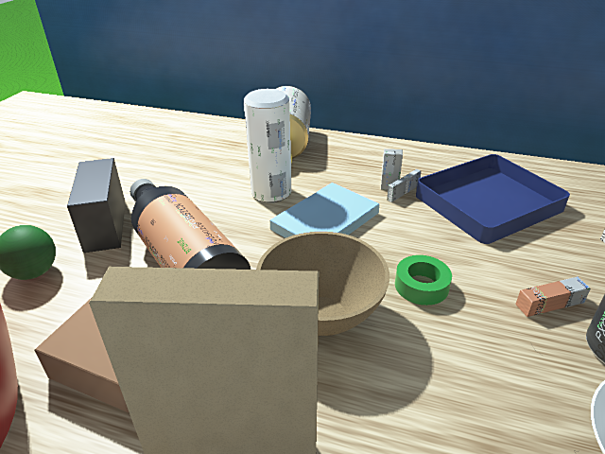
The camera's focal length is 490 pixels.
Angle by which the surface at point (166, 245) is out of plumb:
41 degrees
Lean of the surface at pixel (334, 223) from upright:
90 degrees
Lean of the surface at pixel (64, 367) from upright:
1 degree
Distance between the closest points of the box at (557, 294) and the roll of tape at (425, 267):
63 mm
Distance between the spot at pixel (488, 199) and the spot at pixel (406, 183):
107 mm
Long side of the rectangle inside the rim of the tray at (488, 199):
140 mm
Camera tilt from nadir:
54 degrees
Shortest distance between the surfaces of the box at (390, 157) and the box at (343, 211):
47 mm
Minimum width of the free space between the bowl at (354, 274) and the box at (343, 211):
41 mm
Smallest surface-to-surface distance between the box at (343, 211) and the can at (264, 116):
30 mm
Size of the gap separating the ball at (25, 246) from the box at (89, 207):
24 mm
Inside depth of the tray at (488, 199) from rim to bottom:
22 mm
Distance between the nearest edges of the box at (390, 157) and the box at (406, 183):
4 mm
